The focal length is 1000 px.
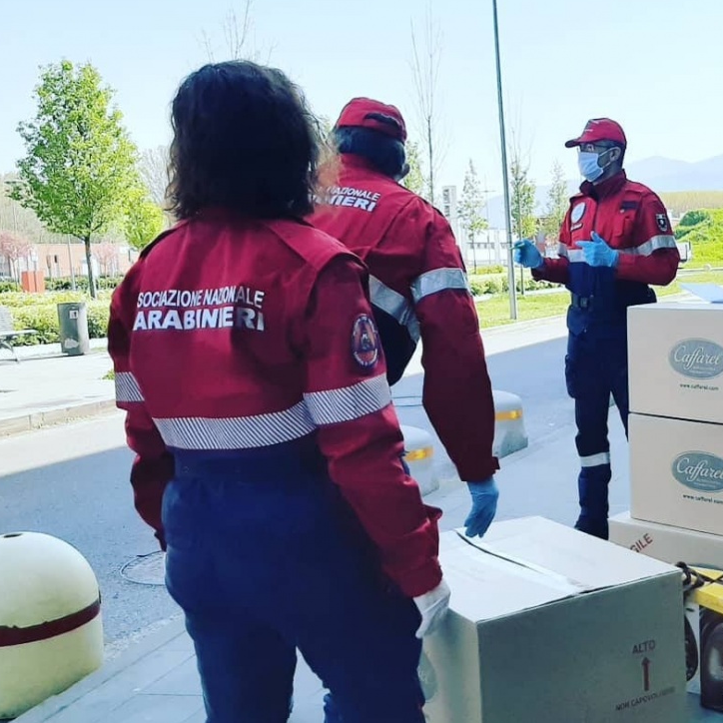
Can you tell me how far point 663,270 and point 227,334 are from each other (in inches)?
122

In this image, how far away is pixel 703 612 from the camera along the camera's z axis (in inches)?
117

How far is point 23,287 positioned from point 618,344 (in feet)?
134

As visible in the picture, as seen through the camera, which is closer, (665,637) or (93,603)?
(665,637)

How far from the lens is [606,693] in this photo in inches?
102

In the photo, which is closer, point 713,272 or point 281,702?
point 281,702

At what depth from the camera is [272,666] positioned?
1.93 meters

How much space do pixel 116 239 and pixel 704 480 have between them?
52.4 metres

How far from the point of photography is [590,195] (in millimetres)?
4700

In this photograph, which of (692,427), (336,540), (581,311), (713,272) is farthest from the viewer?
(713,272)

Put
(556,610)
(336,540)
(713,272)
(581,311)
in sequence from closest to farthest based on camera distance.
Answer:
1. (336,540)
2. (556,610)
3. (581,311)
4. (713,272)

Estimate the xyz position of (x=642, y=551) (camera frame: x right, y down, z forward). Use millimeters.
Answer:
(1029, 697, 3617)

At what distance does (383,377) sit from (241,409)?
0.85 feet

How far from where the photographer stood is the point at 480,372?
96.0 inches

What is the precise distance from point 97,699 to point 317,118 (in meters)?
2.39

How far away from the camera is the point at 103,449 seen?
29.1 feet

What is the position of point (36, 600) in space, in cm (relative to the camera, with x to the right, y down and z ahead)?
(-116, 85, 362)

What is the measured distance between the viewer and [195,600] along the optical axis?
1.87 meters

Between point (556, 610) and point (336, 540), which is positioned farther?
point (556, 610)

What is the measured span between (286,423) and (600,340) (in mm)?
2885

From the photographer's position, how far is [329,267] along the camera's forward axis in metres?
1.75

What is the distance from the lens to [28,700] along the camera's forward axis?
143 inches

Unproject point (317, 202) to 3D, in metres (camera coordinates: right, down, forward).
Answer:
(-0.09, -0.32, 2.03)
